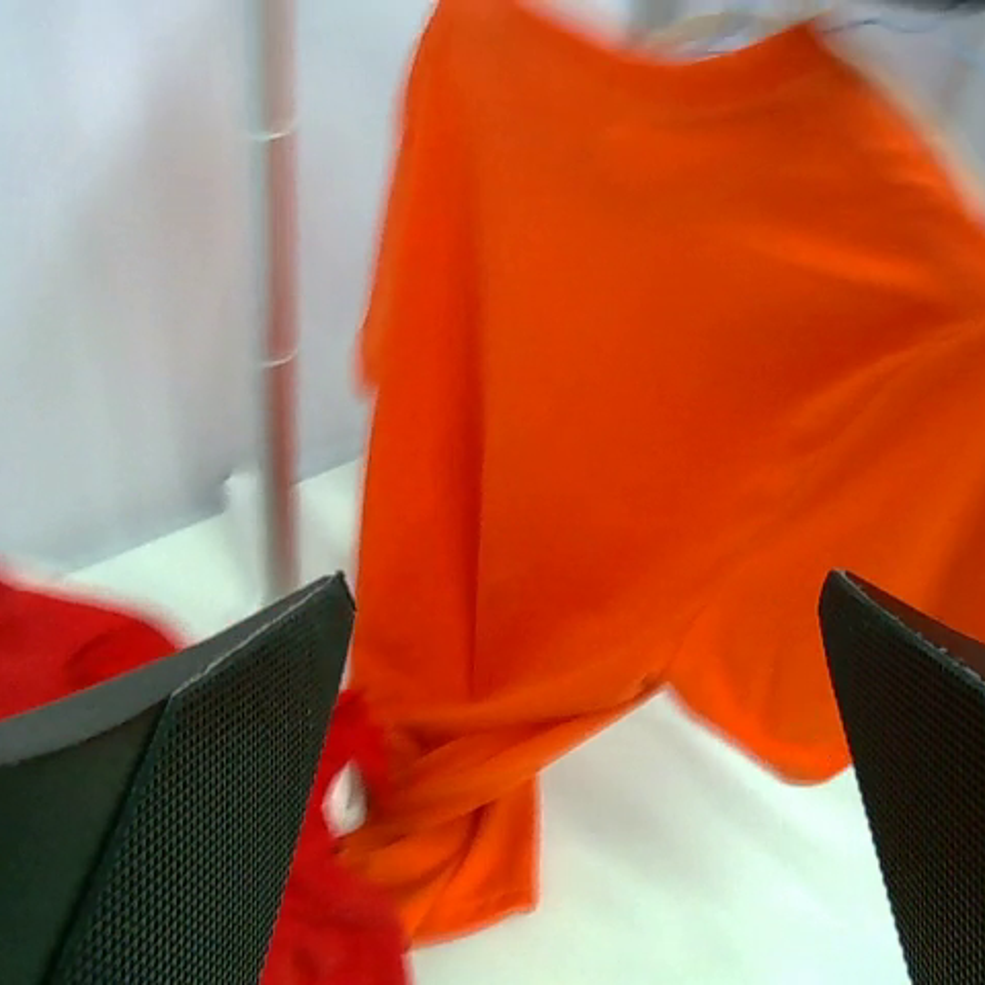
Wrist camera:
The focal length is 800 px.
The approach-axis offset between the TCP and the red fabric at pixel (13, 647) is 107 mm.
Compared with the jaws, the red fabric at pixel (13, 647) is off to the left.
